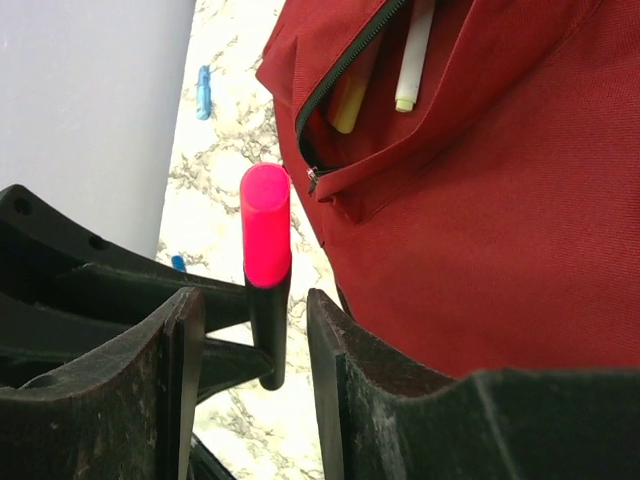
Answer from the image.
1. Along the approach axis, how far is the white pen near x=418, y=59 ahead of the jaws? In mm, please.
172
2. Would the gripper still be short of the highlighter near x=265, y=184 after advancing 30 mm in the direction it points? (Y/N)
N
3. The black zipper near x=318, y=170 - right of the hand or not? (Y/N)
Y
4. Along the direction of approach, how far does the black zipper near x=318, y=170 lie ahead of the tips? In mm, please.
144
5. Which way should the end effector shift to line up with the white pen near x=418, y=59, left or right?
right
6. How much left-right adjustment before the fingers are lined up with the highlighter near x=265, y=184? In mm, please. Count right as positive.
4
